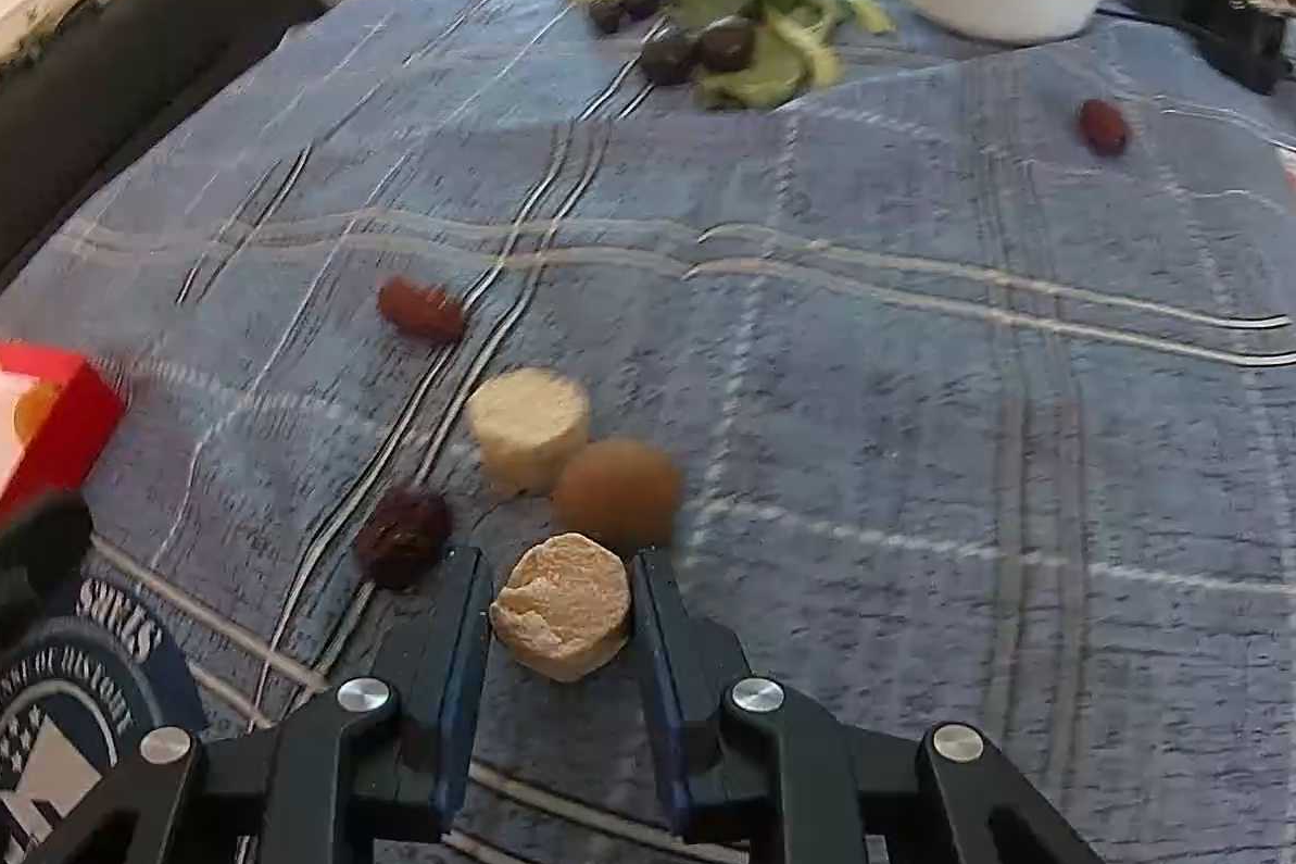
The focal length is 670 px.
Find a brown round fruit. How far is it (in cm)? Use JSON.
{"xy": [618, 491], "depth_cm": 13.1}
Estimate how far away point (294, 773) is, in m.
0.061
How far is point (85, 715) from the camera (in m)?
0.142
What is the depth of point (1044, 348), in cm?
13.9
